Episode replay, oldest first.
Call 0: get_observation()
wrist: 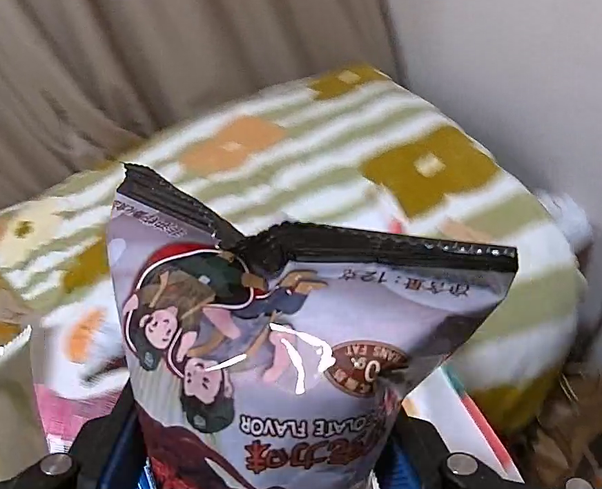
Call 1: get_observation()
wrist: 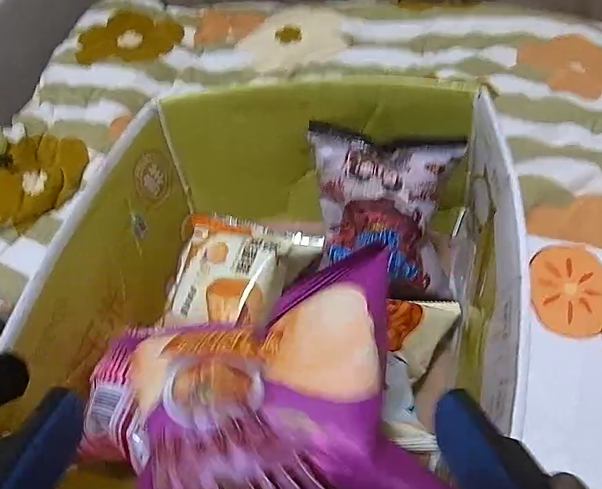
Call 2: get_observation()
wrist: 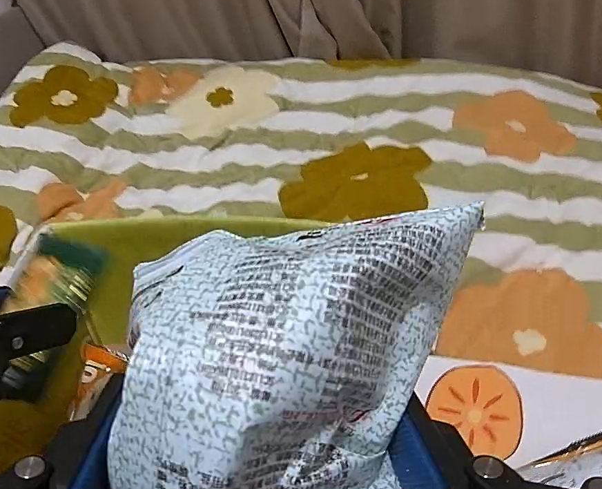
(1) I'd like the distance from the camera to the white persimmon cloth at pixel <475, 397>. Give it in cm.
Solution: 28.9 cm
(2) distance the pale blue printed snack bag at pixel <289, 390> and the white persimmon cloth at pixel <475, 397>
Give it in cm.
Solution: 27.2 cm
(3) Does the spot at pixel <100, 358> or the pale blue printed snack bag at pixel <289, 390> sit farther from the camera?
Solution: the spot at pixel <100, 358>
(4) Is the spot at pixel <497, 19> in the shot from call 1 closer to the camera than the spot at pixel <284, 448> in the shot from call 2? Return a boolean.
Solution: false
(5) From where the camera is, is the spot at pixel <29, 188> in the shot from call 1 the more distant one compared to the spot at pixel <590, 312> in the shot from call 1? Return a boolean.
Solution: true
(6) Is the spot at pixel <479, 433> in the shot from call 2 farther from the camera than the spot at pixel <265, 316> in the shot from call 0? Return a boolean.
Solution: true
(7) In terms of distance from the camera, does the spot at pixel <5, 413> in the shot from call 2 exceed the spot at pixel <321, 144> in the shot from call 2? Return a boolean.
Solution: false
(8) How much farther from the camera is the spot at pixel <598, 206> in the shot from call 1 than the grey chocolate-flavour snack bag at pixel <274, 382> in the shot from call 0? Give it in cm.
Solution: 44.9 cm
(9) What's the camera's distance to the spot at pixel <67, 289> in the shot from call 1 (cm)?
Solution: 23.8 cm
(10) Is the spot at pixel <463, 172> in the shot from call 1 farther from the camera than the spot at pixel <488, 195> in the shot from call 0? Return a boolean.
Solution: false
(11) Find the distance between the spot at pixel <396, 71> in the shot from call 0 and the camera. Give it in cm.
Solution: 135.2 cm
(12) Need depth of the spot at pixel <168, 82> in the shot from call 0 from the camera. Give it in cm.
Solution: 129.3 cm
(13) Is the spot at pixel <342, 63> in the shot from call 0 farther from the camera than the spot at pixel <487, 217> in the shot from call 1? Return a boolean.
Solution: true
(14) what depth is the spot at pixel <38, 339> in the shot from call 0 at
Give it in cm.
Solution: 44.2 cm
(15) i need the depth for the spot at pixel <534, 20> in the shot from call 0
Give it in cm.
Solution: 62.0 cm
